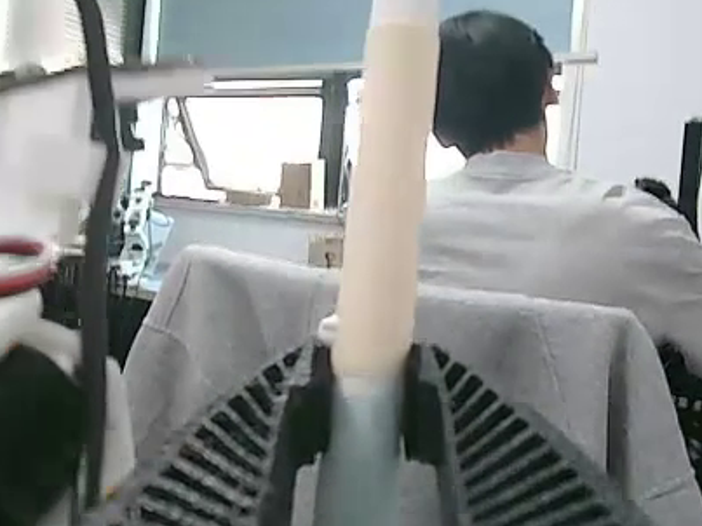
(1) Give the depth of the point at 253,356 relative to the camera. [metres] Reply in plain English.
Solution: From where the picture was taken, the point at 253,356 is about 0.68 m away.
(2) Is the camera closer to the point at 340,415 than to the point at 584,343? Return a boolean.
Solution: True
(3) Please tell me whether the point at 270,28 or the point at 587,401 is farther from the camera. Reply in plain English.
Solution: Comparing the point at 270,28 with the point at 587,401, the object at greater depth is the point at 270,28.
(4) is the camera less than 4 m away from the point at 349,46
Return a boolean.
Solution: True
